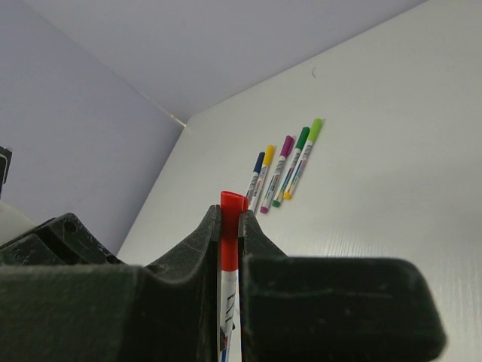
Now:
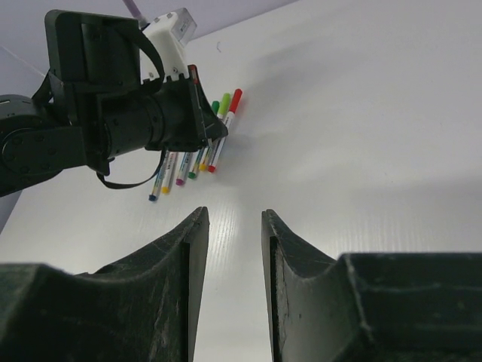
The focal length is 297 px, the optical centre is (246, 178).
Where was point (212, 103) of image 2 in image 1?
[302, 130]
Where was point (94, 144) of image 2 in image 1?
moved
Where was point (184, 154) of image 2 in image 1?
[271, 182]
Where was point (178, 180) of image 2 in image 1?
[263, 208]
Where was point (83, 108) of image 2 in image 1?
moved
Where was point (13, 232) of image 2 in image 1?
[131, 244]
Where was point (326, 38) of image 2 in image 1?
[436, 49]
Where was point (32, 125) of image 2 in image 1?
moved
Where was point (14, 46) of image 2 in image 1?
[146, 89]
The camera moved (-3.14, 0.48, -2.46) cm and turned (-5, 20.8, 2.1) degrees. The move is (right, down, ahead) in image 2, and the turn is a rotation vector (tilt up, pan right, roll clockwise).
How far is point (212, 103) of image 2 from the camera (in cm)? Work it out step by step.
Match in image 1: (302, 130)
Lens distortion: small
With the camera's turn undone = (302, 130) rotated by (5, -20.8, -2.1) degrees = (191, 103)
Disparity in x = 191 − 212 = -21 px
Pixels from centre = 191 − 246 = -55 px
Depth = (focal length × move right − pixels from centre × move ahead) / disparity = (297 × (-3.14) − (-55) × (-2.46)) / (-21) = (-932.58 − 135.3) / (-21) = -1067.88 / (-21) = 50.9 cm
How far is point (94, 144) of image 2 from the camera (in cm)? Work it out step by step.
Match in image 1: it moved, so can't triangulate
Depth by eye ≈ 25.6 cm
